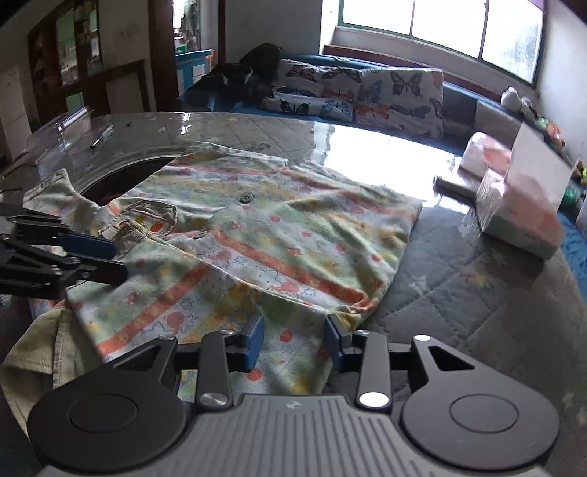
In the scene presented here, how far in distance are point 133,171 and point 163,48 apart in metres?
2.625

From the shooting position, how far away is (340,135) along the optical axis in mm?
446

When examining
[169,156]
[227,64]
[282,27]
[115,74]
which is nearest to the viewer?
[169,156]

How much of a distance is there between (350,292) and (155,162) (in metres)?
0.347

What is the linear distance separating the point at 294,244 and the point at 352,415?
0.629 feet

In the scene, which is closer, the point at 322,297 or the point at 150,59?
the point at 322,297

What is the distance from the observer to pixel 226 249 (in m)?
0.229

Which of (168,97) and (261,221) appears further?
(168,97)

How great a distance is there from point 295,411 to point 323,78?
6.163 feet

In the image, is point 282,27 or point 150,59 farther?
point 150,59

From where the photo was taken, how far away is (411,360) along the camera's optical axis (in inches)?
3.24

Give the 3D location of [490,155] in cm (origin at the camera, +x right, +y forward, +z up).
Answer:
(33.8, 35.5, 16.9)

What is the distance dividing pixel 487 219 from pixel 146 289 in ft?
1.175

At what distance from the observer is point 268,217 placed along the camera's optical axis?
0.259 meters

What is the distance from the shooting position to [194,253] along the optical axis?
21.9 cm

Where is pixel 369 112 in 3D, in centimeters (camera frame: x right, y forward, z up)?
(47.2, 149.0, 88.5)

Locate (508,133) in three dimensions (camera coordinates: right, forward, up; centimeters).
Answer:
(142.5, 125.2, 80.5)

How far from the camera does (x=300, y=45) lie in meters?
1.574

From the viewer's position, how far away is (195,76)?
2775mm

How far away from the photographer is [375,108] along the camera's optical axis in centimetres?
148.4

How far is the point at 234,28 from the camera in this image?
5.113 feet

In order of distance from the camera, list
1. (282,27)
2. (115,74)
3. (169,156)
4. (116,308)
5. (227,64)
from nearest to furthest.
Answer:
(116,308) < (169,156) < (227,64) < (282,27) < (115,74)

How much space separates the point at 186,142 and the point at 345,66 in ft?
5.384
